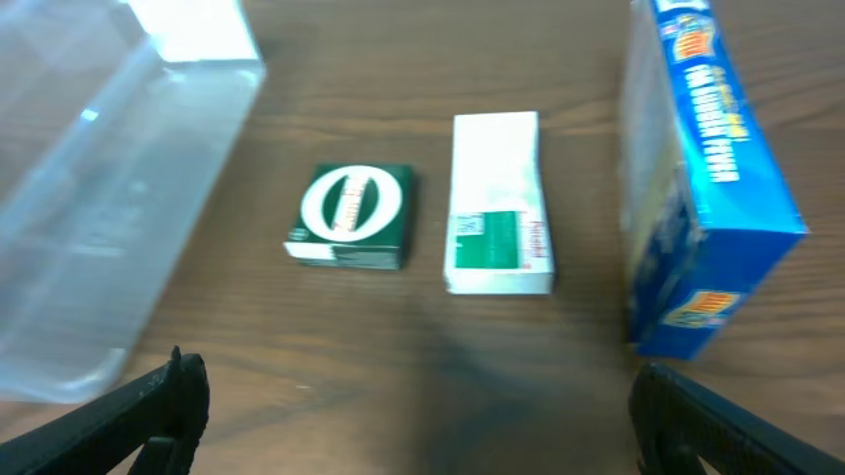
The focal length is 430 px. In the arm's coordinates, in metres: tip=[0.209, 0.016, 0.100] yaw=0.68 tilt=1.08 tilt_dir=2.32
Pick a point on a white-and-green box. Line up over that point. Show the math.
White-and-green box: at (499, 263)
Spot straight below the gripper: (451, 472)
Gap right in the image: about 0.028 m
Gap up in the image: about 0.088 m
Image right, in the arm's axes = (cos(yaw), sin(yaw)) = (cos(0.68), sin(0.68)) = (0.778, 0.629)
Image up, in the arm's axes = (-sin(yaw), cos(yaw)) = (-0.629, 0.778)
Move = gap right * image right + gap up * image up = 0.028 * (0.778, 0.629) + 0.088 * (-0.629, 0.778) = (-0.034, 0.086) m
Goal = tip + move = (0.209, 0.016) + (-0.034, 0.086) = (0.175, 0.102) m
Length of the move = sqrt((-0.034)^2 + 0.086^2) = 0.092 m
Already lined up (within 0.02 m)? 0.092 >= 0.02, so no
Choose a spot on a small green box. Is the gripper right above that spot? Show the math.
Small green box: at (350, 228)
Spot straight below the gripper: (451, 472)
Gap right in the image: about -0.050 m
Gap up in the image: about 0.115 m
Image right, in the arm's axes = (cos(yaw), sin(yaw)) = (cos(0.68), sin(0.68)) = (0.778, 0.629)
Image up, in the arm's axes = (-sin(yaw), cos(yaw)) = (-0.629, 0.778)
Move = gap right * image right + gap up * image up = -0.050 * (0.778, 0.629) + 0.115 * (-0.629, 0.778) = (-0.111, 0.058) m
Goal = tip + move = (0.209, 0.016) + (-0.111, 0.058) = (0.098, 0.074) m
Length of the move = sqrt((-0.111)^2 + 0.058^2) = 0.125 m
Lined up (within 0.02 m)? 0.125 >= 0.02, so no
